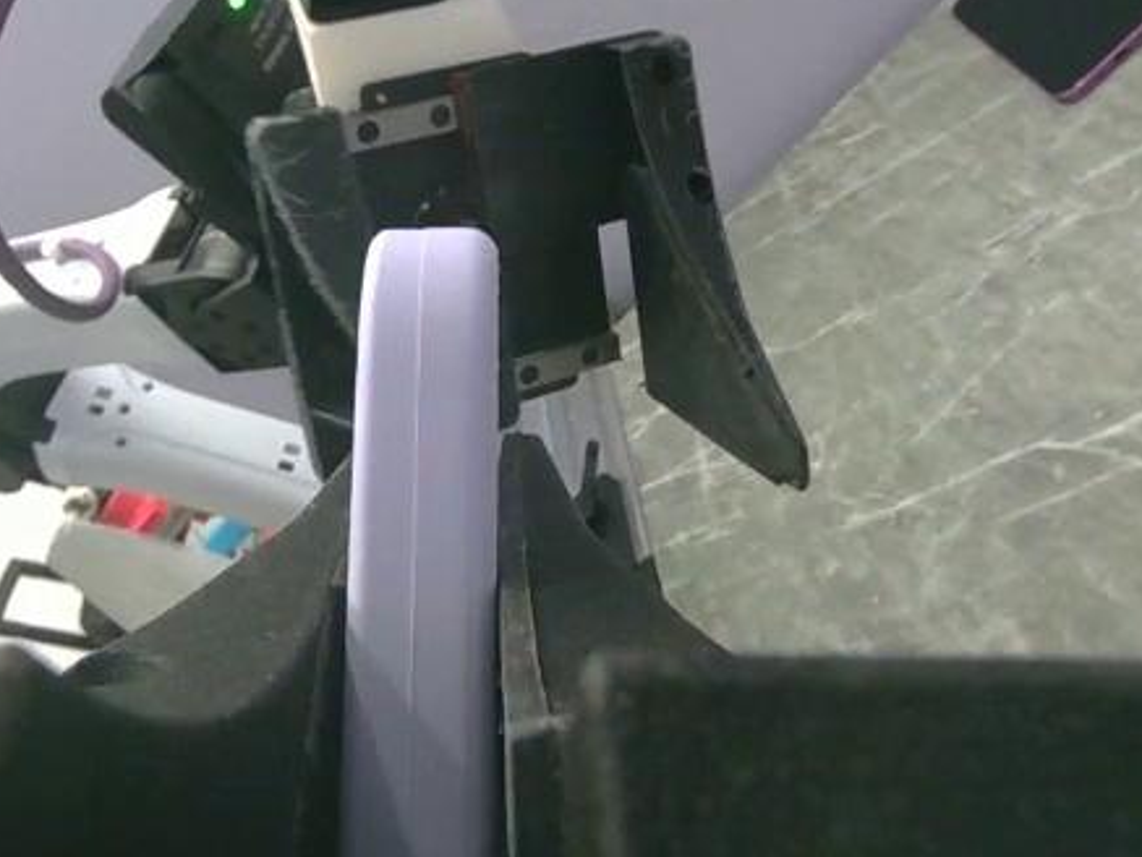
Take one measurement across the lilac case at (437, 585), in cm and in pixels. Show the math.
True size ≈ 1.2 cm
Edges: (349, 584), (495, 586)
Apparent size = √((495 - 349)² + (586 - 584)²) = 146 px
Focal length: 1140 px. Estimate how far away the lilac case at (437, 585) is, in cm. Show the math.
Depth = focal length · true size / apparent size = 1140 · 1.2 / 146 = 9.4 cm
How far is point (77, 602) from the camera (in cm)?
209.1
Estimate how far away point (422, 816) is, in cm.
8.1
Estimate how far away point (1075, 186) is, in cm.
55.1
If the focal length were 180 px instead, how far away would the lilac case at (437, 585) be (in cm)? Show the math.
Depth = focal length · true size / apparent size = 180 · 1.2 / 146 = 1.5 cm
